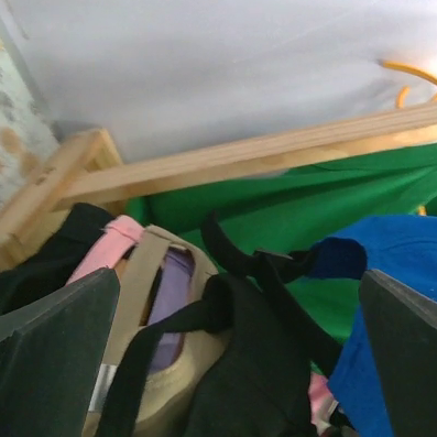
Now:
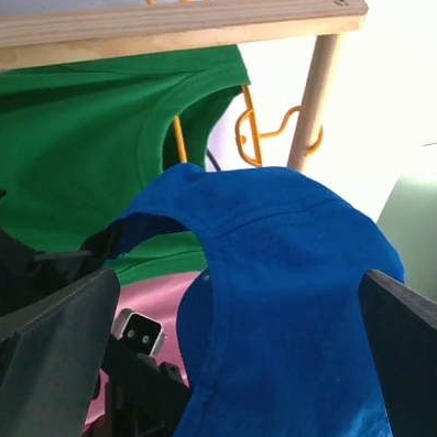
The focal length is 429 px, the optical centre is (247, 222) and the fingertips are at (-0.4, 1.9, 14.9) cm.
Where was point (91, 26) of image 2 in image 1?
[342, 132]
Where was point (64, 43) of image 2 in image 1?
[320, 146]
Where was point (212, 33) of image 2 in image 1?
out of view
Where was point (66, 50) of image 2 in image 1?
[322, 151]
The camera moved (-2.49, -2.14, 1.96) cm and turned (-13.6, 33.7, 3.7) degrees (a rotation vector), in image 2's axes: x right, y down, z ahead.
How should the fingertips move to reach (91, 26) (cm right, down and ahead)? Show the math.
Match in image 1: (342, 132)
Lens distortion: small, but the shift is too small to rely on once the turn is undone
Depth by eye ≈ 31.3 cm
Right of the camera ≈ -11.5 cm
Down from the camera ≈ -14.4 cm
From the fingertips = (right, down, depth) - fingertips = (-11.5, -14.4, 31.3) - (-0.4, 1.9, 14.9) = (-11.1, -16.3, 16.4) cm
Between the fingers? no
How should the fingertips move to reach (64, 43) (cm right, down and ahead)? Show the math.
Match in image 1: (320, 146)
Lens distortion: small, but the shift is too small to rely on once the turn is undone
Depth by eye ≈ 29.9 cm
Right of the camera ≈ -12.9 cm
Down from the camera ≈ -12.6 cm
From the fingertips = (right, down, depth) - fingertips = (-12.9, -12.6, 29.9) - (-0.4, 1.9, 14.9) = (-12.5, -14.5, 15.0) cm
Between the fingers? no
